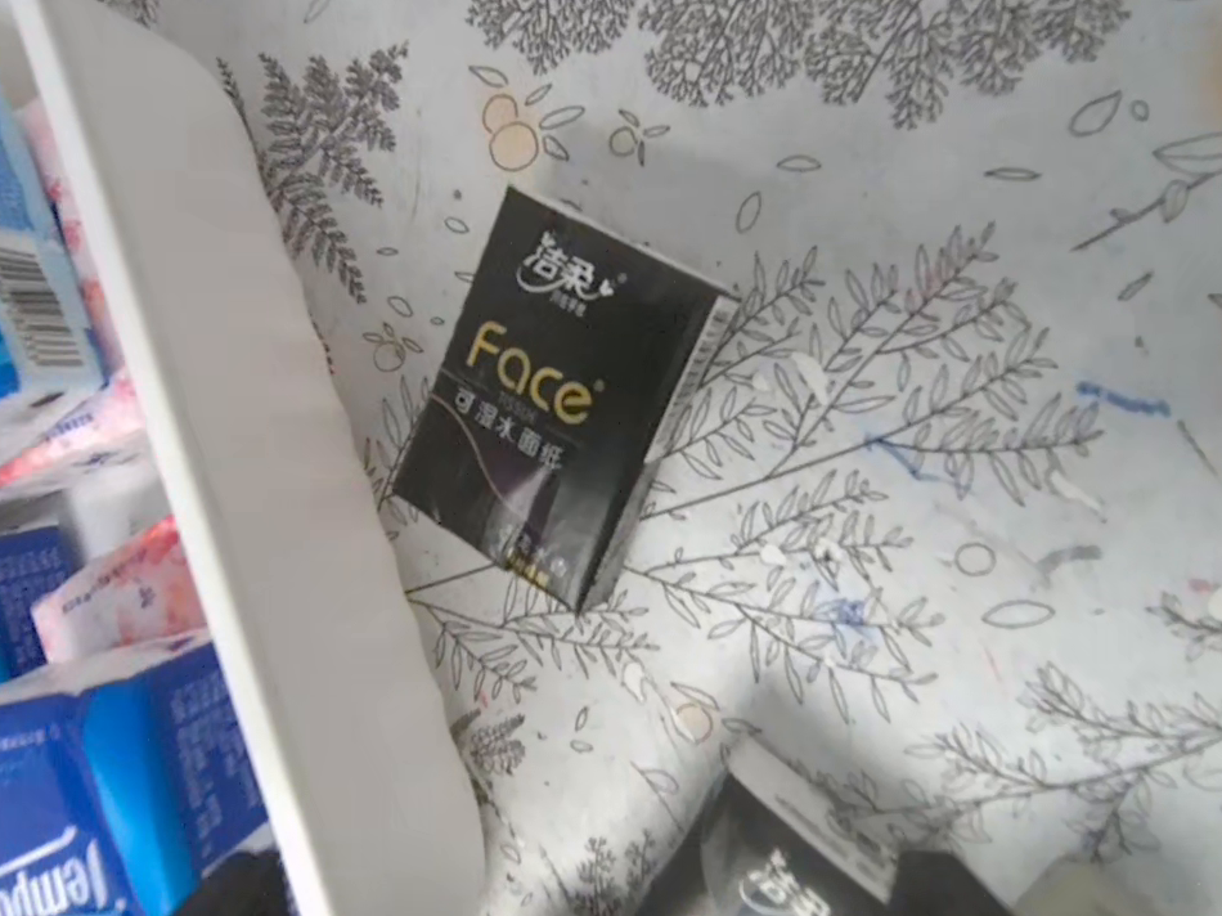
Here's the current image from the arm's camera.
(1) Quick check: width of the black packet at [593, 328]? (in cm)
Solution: roughly 4.4 cm
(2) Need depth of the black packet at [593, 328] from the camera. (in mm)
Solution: roughly 155 mm
